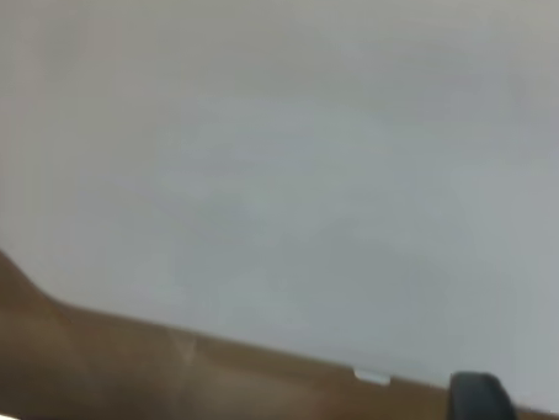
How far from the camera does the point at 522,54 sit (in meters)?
0.45

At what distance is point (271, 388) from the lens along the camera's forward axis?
1.25 metres

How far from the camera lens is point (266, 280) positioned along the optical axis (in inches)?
16.78

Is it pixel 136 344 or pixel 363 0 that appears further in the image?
pixel 136 344

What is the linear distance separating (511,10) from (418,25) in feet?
0.19

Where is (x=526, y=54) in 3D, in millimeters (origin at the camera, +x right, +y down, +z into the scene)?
(148, -93, 451)

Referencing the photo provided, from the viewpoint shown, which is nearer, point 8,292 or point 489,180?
point 489,180

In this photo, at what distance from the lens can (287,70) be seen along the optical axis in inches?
17.75

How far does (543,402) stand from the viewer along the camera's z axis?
412 millimetres

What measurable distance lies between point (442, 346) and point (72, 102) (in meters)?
0.26

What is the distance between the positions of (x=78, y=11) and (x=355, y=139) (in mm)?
182

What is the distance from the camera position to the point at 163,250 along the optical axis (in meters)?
0.43

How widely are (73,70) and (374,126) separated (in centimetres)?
18.1

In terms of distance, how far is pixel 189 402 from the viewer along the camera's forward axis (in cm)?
124.8

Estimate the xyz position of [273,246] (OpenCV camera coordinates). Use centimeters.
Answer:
(-0.3, 2.1, 43.0)

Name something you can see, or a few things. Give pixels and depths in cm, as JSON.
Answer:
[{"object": "brown floor", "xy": [166, 383], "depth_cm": 125.4}]

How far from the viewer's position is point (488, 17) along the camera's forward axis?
45.6 centimetres
